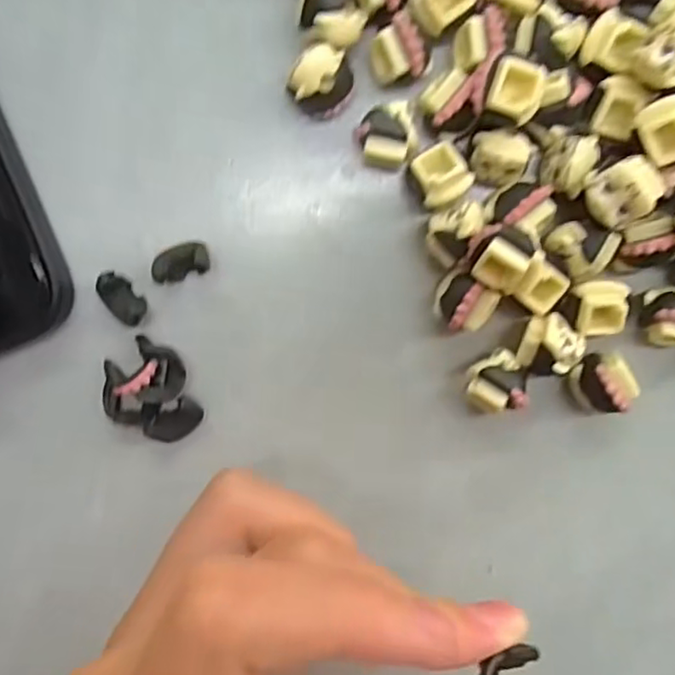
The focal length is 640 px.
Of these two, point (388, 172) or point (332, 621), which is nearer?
point (332, 621)

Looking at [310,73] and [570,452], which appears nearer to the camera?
[310,73]

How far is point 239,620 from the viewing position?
9.0 centimetres

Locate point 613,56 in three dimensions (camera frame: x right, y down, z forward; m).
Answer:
(0.067, -0.069, 0.155)

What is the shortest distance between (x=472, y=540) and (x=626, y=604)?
0.156 ft

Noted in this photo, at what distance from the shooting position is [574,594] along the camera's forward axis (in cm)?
18.1

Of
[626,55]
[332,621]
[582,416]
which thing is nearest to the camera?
[332,621]

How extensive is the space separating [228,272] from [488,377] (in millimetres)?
76

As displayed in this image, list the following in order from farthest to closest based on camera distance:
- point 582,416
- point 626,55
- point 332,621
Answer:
1. point 582,416
2. point 626,55
3. point 332,621

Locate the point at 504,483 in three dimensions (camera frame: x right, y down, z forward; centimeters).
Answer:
(4.7, 4.1, 18.1)

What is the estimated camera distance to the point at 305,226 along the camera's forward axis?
174 millimetres

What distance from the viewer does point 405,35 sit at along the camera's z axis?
0.154 m

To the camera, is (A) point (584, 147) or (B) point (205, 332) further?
(B) point (205, 332)

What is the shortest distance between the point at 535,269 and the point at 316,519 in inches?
3.28

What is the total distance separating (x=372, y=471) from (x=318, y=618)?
85mm

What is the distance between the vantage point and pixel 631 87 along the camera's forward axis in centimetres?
15.5

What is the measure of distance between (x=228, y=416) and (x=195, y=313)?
0.031 meters

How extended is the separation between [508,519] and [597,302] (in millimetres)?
66

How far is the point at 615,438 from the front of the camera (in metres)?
0.178

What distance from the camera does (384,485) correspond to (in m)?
0.181

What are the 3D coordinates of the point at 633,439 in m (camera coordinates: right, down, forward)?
(0.083, 0.029, 0.178)

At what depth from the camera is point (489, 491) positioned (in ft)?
0.595

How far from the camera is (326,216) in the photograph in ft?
0.571
